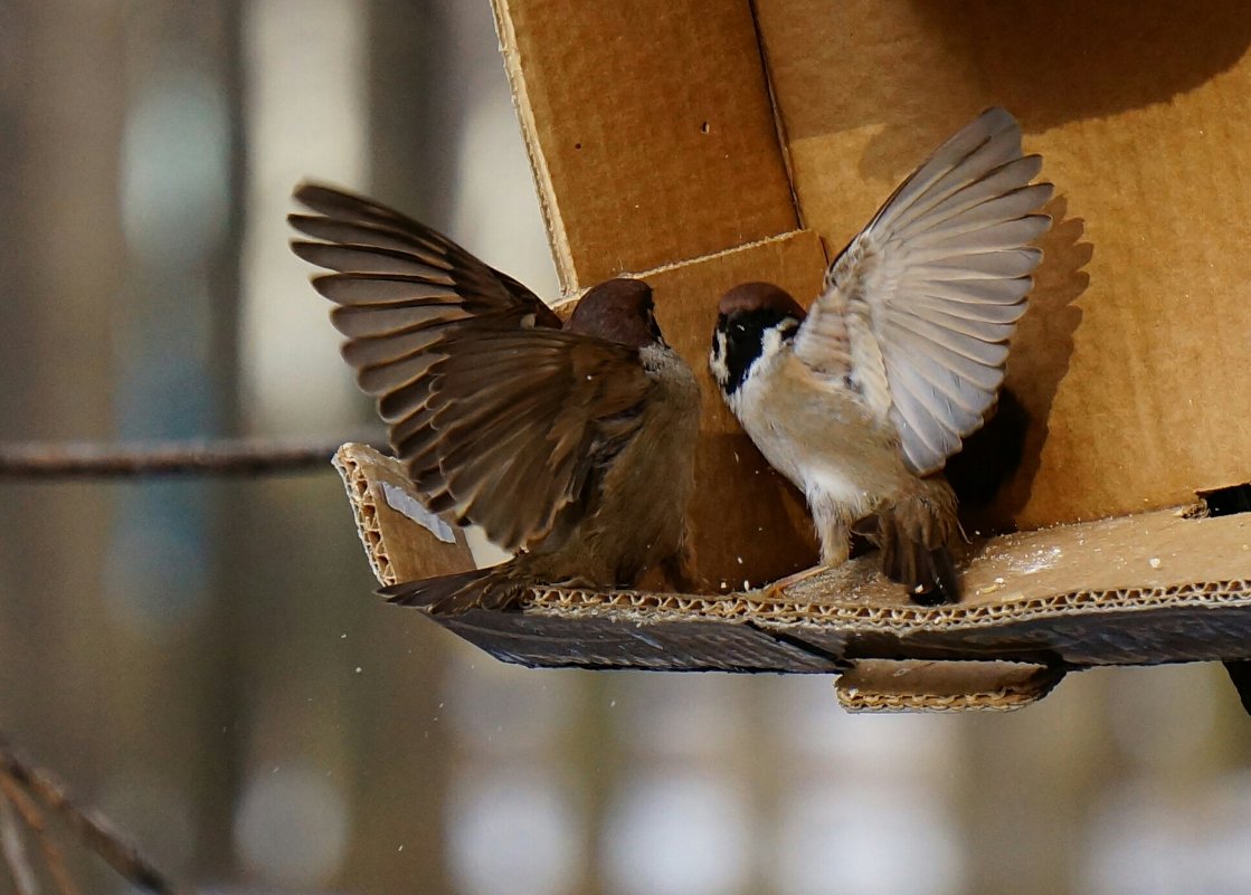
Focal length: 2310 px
Could you tell me the width of the sparrow at [893, 353]? In m, please.
Answer: Best guess: 0.066 metres.
How far does the camera sit from the sparrow at [893, 353]? In m, please.
Answer: Somewhere near 0.541 metres.
